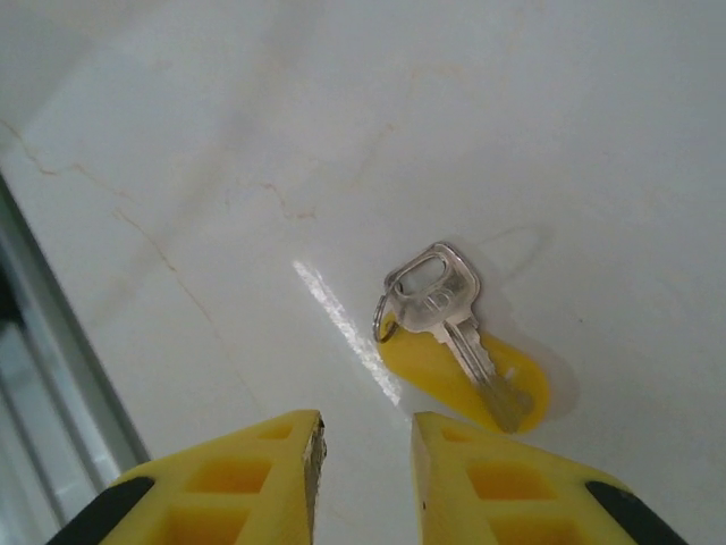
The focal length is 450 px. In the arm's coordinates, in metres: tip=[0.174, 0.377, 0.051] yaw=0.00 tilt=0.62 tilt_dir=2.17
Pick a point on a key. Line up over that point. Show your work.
Key: pixel (445, 305)
Spot straight below the gripper: (412, 394)
Gap right in the picture ≈ 0.009 m
Gap up in the picture ≈ 0.025 m
Picture right, in the arm's axes = (cos(yaw), sin(yaw)) = (cos(0.00), sin(0.00)) = (1.000, 0.000)
Picture up, in the arm's axes = (-sin(yaw), cos(yaw)) = (0.000, 1.000)
Move = gap right × picture right + gap up × picture up = 0.009 × (1.000, 0.000) + 0.025 × (0.000, 1.000) = (0.009, 0.025) m
Target = tip + move = (0.174, 0.377) + (0.009, 0.025) = (0.183, 0.402) m
Distance to move = √(0.009² + 0.025²) = 0.027 m
Lined up before moving (within 0.02 m)? 0.027 ≥ 0.02, so no
